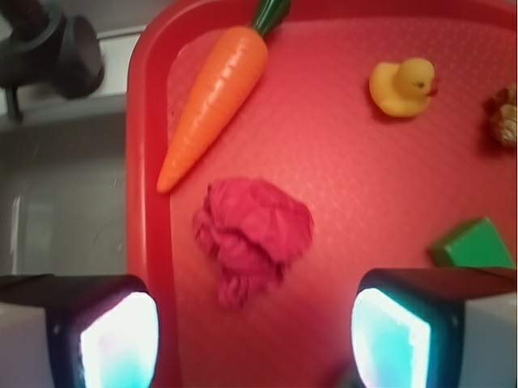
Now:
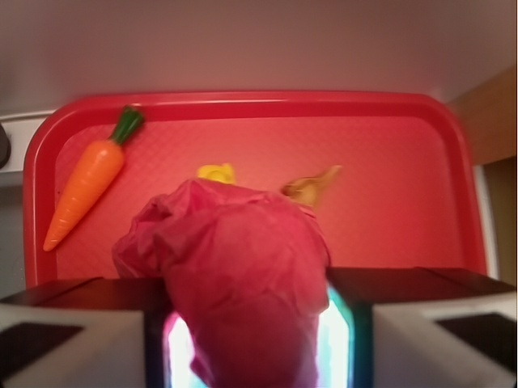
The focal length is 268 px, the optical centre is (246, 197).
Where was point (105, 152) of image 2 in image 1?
[249, 40]
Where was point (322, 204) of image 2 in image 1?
out of view
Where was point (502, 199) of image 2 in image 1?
out of view
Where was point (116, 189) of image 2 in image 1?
[254, 106]
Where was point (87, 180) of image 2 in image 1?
[225, 79]
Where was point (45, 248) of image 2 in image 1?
[160, 188]
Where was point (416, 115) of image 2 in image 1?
out of view
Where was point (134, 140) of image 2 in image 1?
[274, 42]
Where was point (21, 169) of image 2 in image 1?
[118, 93]
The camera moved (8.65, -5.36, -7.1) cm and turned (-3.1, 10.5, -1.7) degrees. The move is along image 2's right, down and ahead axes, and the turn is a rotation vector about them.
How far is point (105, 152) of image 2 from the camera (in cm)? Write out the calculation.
Match in image 1: (249, 40)
Lens distortion: too large to triangulate
Estimated depth ≈ 19.8 cm
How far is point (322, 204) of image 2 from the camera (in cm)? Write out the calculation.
Match in image 1: out of view, so can't triangulate
Estimated depth ≈ 24.4 cm
